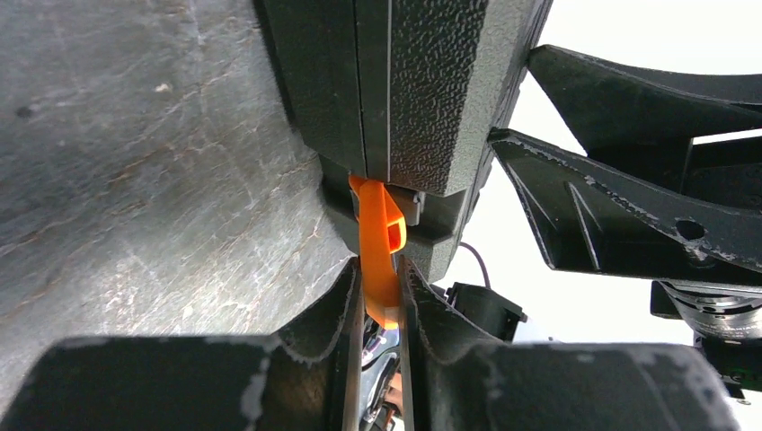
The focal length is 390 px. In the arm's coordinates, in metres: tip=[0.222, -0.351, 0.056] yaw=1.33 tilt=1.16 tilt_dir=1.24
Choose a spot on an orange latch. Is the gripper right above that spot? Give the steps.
Orange latch: pixel (382, 219)
Going straight down, the gripper lands at: (277, 224)
Gap right in the picture ~ 0.004 m
Gap up in the picture ~ 0.025 m
Picture right, in the arm's axes = (cos(yaw), sin(yaw)) = (cos(1.33), sin(1.33)) = (0.238, 0.971)
Picture up, in the arm's axes = (-sin(yaw), cos(yaw)) = (-0.971, 0.238)
Move = gap right * picture right + gap up * picture up = 0.004 * (0.238, 0.971) + 0.025 * (-0.971, 0.238) = (-0.023, 0.010) m
New position = tip + move = (0.222, -0.351) + (-0.023, 0.010) = (0.199, -0.341) m
Length of the move = sqrt((-0.023)**2 + 0.010**2) = 0.025 m
Lined up (within 0.02 m)? 0.025 >= 0.02, so no
